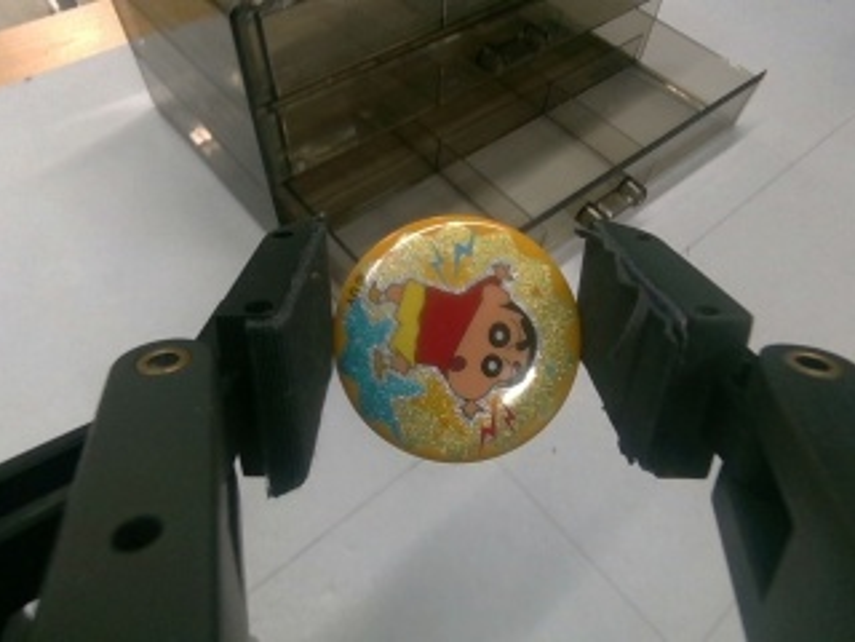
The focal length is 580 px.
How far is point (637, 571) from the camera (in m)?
0.18
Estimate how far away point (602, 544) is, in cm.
18.0
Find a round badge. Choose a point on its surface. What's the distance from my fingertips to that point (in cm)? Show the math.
Where the fingertips would meet: at (442, 296), depth ≈ 10.8 cm
Round badge: at (458, 311), depth ≈ 9.7 cm
Ahead = object depth − fingertip depth = 9.7 − 10.8 = -1.1 cm
Right of the fingertips ≈ 0.2 cm
Down from the fingertips ≈ 0.3 cm
Total distance = √(ahead² + right² + down²) = √((-1.1)² + 0.2² + 0.3²) = 1.2 cm
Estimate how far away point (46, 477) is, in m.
0.07
